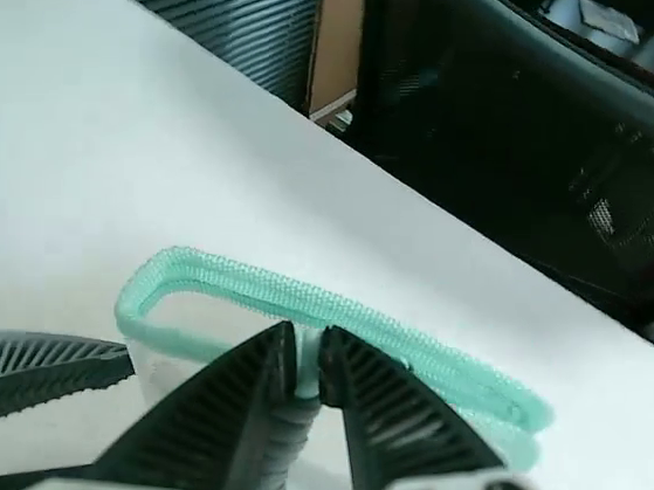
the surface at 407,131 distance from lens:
61.4 cm
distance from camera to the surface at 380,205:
49.4 cm
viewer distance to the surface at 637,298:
53.7 cm
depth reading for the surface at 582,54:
36.9 cm
